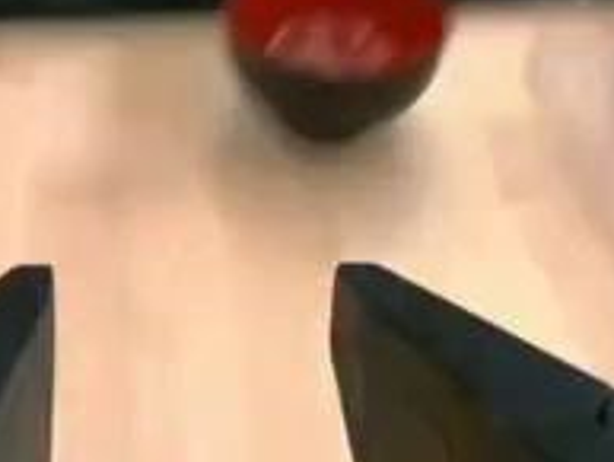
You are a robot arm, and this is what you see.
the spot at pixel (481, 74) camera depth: 61 cm
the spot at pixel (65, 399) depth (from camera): 42 cm
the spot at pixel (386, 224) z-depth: 51 cm
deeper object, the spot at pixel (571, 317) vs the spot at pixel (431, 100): the spot at pixel (431, 100)
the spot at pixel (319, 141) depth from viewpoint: 55 cm
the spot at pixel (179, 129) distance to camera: 55 cm
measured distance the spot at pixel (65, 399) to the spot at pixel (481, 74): 32 cm
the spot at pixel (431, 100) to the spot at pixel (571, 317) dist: 16 cm
